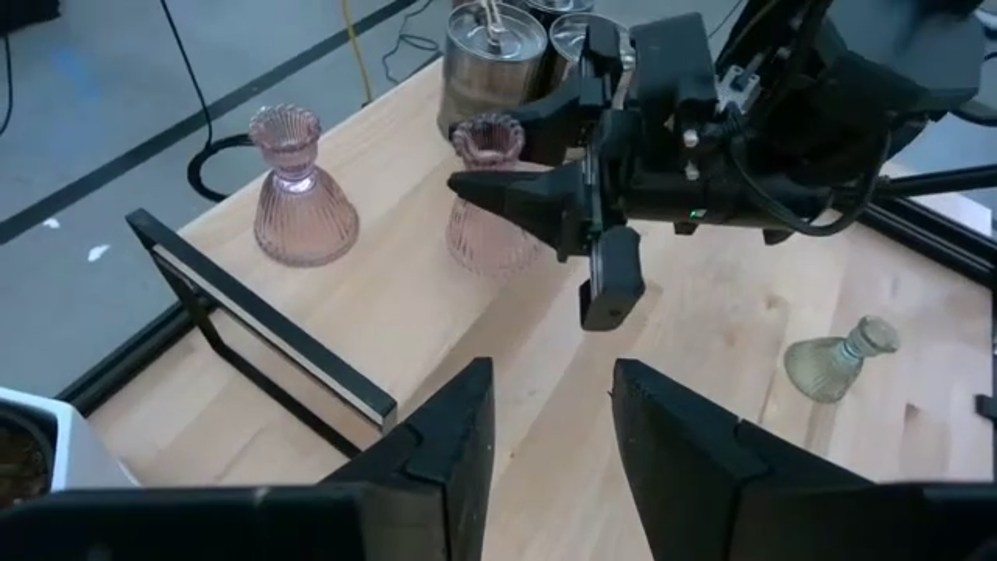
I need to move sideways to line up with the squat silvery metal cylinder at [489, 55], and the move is 2.0 cm to the left.
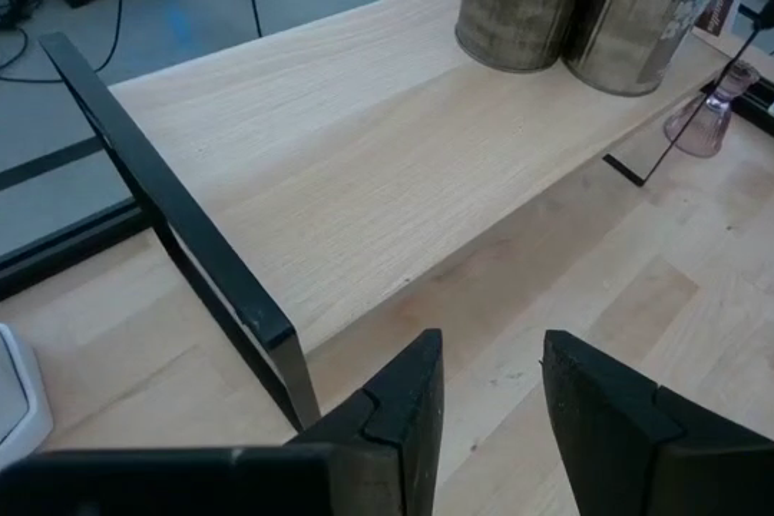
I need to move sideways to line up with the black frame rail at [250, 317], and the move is 7.8 cm to the left.
